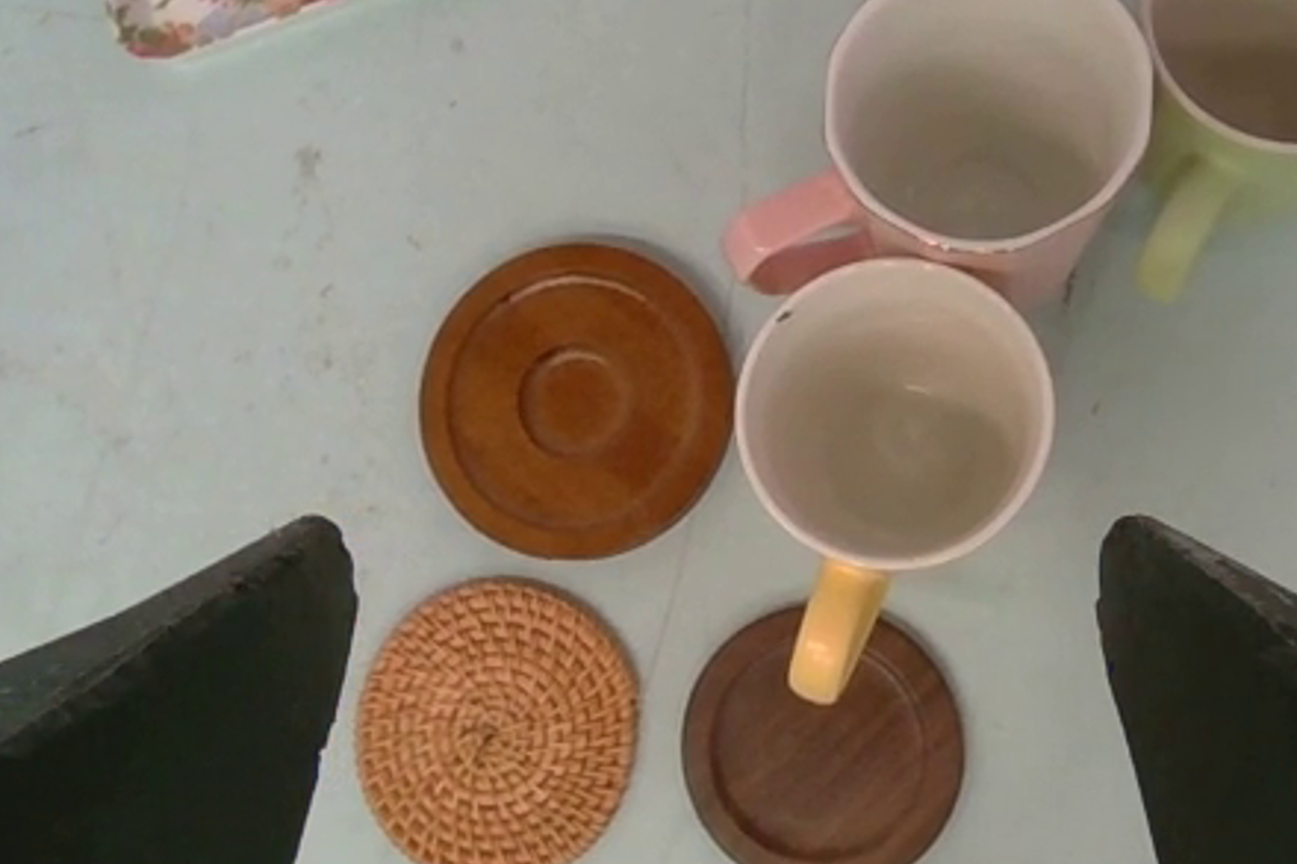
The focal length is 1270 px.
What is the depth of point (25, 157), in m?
0.499
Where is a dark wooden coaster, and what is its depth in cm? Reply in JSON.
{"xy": [820, 779], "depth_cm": 40.2}
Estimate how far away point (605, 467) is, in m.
0.431
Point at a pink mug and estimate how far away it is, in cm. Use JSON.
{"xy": [986, 66], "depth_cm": 35.7}
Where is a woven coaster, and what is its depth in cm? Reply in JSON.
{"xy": [499, 682], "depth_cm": 42.5}
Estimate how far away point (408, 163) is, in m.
0.471
